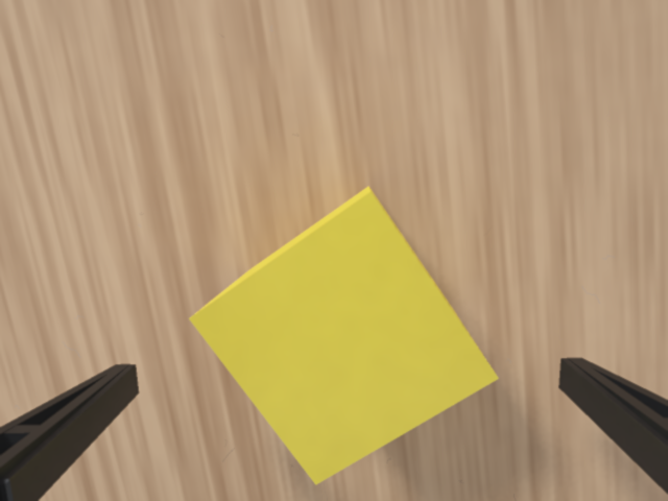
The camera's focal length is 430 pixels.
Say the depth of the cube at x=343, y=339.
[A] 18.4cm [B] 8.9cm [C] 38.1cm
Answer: B
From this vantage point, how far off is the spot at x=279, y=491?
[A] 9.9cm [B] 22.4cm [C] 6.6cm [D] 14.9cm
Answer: D
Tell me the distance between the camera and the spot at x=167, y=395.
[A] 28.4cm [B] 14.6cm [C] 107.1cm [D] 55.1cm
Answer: B
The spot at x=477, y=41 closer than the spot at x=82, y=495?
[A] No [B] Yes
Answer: B
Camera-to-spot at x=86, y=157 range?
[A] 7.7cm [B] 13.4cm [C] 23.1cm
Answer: B
